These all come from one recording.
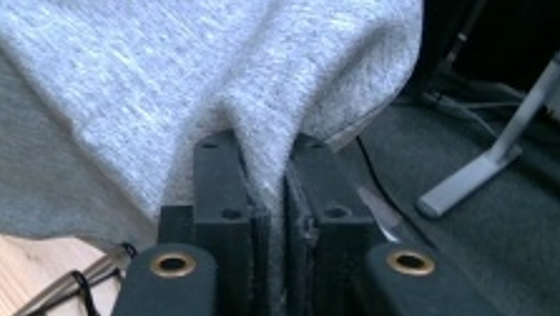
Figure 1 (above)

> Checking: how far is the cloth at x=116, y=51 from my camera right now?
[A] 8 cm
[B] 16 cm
B
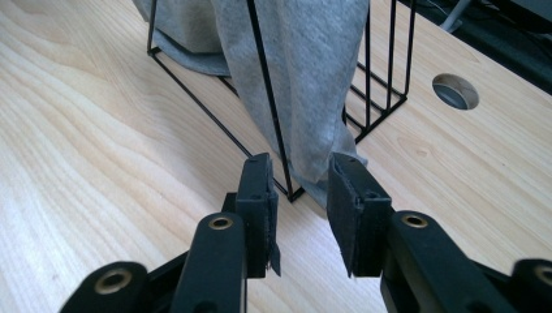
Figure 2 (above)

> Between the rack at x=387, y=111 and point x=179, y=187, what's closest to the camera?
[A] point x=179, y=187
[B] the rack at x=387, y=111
A
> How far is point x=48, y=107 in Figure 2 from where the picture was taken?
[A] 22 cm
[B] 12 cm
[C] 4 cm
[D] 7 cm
A
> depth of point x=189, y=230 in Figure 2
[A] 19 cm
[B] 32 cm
A
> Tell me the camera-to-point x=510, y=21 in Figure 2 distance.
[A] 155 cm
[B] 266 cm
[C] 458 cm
A
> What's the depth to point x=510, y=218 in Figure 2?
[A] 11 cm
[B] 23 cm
B
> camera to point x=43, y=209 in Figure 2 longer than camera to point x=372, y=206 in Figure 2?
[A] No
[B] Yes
B
